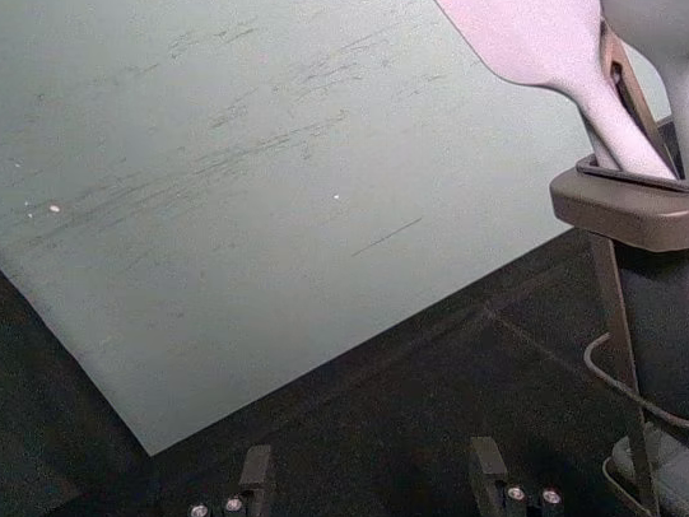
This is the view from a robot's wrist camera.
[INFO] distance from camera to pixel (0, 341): 54 cm.
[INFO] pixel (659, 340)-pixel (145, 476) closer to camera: Pixel (659, 340).
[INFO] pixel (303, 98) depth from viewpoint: 63 cm.
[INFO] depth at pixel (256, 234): 67 cm.
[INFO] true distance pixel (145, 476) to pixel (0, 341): 28 cm.
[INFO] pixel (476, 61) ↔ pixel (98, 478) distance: 73 cm.
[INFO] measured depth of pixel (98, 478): 61 cm.
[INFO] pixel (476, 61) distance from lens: 70 cm.
